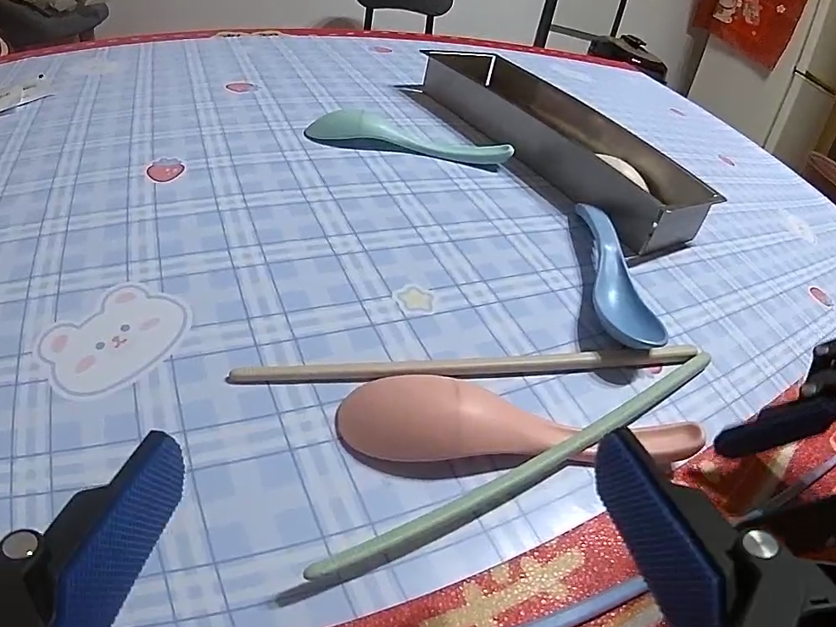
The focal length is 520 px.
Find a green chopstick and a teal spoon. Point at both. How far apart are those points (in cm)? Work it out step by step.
Green chopstick: pixel (504, 478), depth ≈ 17.5 cm
Teal spoon: pixel (392, 135), depth ≈ 35.9 cm
Difference in the image plane ≈ 18.2 cm
Depth difference = 35.9 - 17.5 = 18.4 cm
Straight-line distance = √(difference in the image plane² + depth difference²) = √(18.2² + 18.4²) = 25.9 cm
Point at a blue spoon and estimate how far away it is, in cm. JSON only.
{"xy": [617, 278], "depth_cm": 26.5}
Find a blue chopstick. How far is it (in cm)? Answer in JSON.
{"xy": [570, 618], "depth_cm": 13.8}
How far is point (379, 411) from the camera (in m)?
0.178
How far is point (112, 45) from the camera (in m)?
0.490
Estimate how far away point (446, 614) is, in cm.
13.7
